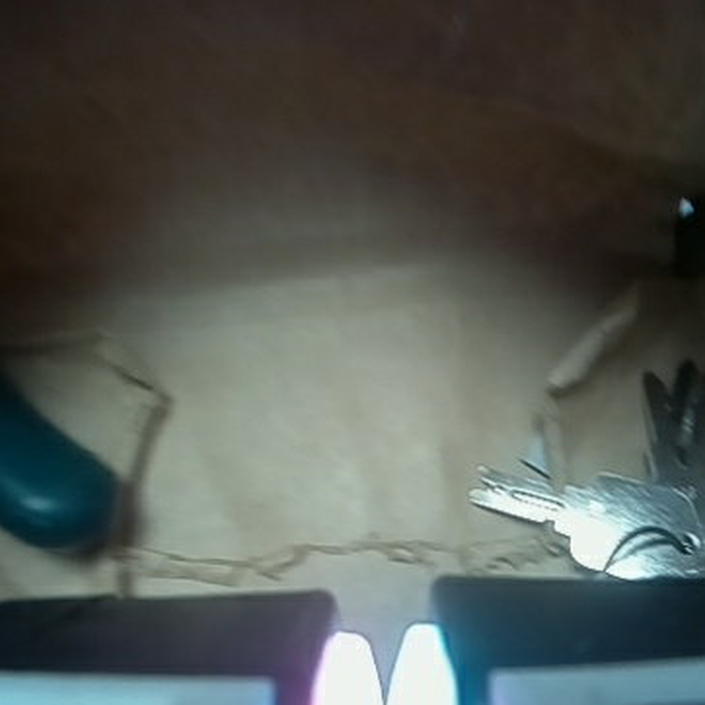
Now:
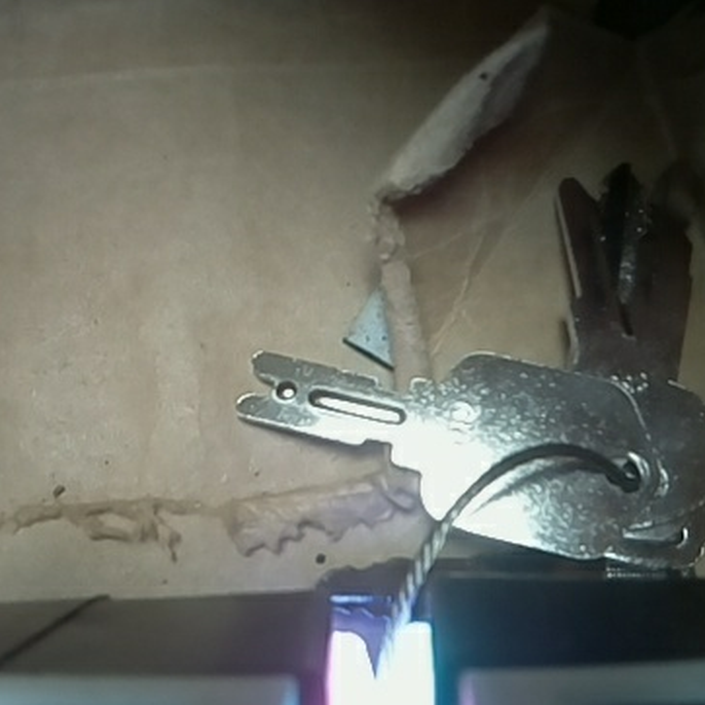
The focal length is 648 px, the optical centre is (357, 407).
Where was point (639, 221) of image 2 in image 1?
[695, 394]
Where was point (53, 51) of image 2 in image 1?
[361, 296]
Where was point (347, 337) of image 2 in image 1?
[521, 458]
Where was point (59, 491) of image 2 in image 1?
[373, 534]
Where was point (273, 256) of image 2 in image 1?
[482, 412]
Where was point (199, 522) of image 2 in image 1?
[445, 555]
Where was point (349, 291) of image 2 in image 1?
[523, 432]
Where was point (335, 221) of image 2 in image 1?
[516, 392]
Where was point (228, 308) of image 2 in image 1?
[458, 441]
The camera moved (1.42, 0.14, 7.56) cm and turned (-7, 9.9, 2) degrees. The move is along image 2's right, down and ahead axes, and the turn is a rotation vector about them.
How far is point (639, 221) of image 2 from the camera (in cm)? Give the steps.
In image 1: (695, 394)
Lens distortion: small
Without the rotation = (695, 394) rotated by (7, -9.9, -2) degrees = (564, 308)
Parallax in y = 308 − 221 = 87 px
Pixels from centre = 308 − 407 = -99 px
Depth = (focal length × move down − pixels from centre × move ahead) / parallax = (648 × 0.14 − (-99) × 7.56) / 87 = (90.72 − (-748.44)) / 87 = 839.16 / 87 = 9.6 cm
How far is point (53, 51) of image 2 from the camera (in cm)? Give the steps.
In image 1: (361, 296)
Lens distortion: too large to triangulate
Depth by eye ≈ 8.9 cm
